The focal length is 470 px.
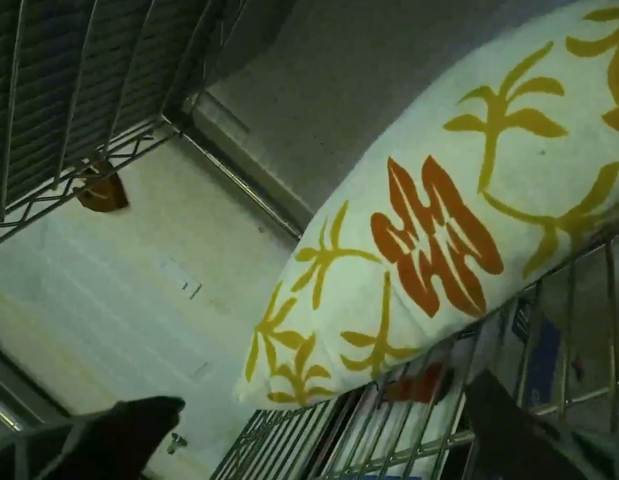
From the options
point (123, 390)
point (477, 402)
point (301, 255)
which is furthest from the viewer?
point (123, 390)

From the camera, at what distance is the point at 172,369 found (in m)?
1.361

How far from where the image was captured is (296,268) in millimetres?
284

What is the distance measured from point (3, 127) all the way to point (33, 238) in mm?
1081

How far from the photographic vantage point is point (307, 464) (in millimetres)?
350

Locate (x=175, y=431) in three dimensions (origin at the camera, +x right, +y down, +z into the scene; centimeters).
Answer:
(-49.2, 68.8, 162.6)

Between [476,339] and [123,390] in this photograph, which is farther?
[123,390]

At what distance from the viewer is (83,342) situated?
1.560 metres

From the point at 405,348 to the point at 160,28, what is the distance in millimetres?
427

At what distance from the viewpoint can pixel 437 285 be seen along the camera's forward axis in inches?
8.67

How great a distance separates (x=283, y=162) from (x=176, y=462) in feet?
4.778

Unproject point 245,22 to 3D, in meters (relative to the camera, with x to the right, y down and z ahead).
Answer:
(-0.096, -0.330, 0.707)

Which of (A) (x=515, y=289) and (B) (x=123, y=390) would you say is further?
(B) (x=123, y=390)

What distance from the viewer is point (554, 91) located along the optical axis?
171 mm

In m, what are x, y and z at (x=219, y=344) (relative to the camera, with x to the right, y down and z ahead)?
(-0.223, 0.251, 1.128)

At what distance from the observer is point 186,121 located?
0.685 meters

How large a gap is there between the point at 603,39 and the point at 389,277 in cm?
13.5

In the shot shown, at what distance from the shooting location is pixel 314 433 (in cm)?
38.5

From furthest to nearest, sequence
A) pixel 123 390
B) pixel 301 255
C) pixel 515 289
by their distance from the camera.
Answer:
pixel 123 390, pixel 301 255, pixel 515 289

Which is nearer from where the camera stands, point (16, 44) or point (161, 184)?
point (16, 44)

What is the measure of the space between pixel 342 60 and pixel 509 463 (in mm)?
668

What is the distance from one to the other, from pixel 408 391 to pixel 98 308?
124.9 centimetres

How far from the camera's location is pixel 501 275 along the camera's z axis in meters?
0.204
